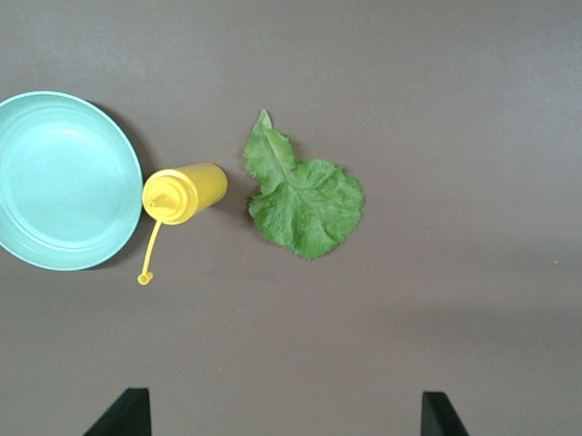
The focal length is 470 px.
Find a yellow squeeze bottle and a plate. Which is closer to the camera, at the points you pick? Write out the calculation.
Yellow squeeze bottle: at (175, 194), depth ≈ 38.2 cm
Plate: at (52, 168), depth ≈ 52.5 cm
Depths: 38.2 < 52.5
Answer: yellow squeeze bottle
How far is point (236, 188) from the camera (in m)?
0.532
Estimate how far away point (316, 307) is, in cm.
55.9
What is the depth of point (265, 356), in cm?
57.4
